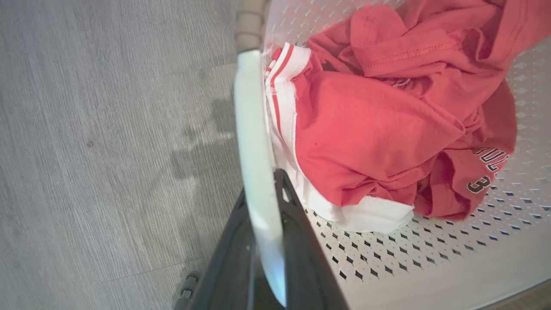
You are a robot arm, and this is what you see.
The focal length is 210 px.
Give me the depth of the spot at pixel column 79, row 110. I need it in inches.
12.8 in, roughly.

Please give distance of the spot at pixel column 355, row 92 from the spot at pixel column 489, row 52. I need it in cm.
Somewhere around 10.7 cm.

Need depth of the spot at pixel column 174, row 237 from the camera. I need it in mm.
The depth is 365 mm.

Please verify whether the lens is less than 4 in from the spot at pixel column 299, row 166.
nope

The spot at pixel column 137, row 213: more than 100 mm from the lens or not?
yep

